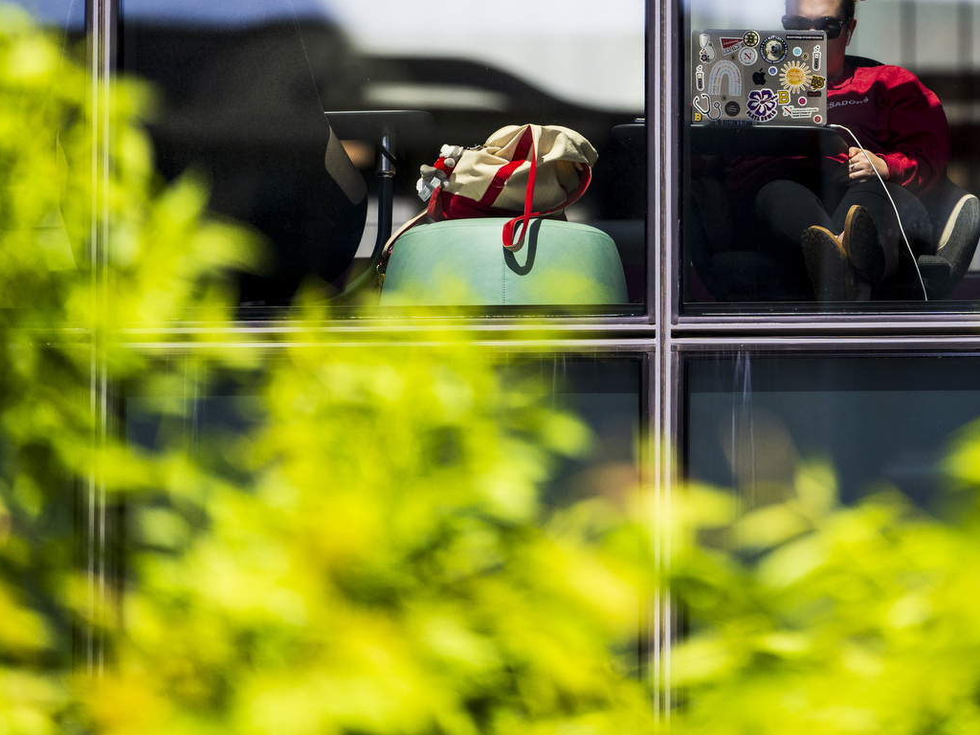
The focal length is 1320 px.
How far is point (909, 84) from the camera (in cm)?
323.7
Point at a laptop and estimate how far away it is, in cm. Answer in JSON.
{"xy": [758, 77], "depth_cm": 307.7}
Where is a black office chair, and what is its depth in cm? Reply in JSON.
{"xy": [245, 111], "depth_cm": 308.2}
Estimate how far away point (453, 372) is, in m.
1.795
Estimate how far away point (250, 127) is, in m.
3.084
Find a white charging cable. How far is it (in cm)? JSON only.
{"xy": [892, 205], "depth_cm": 311.7}
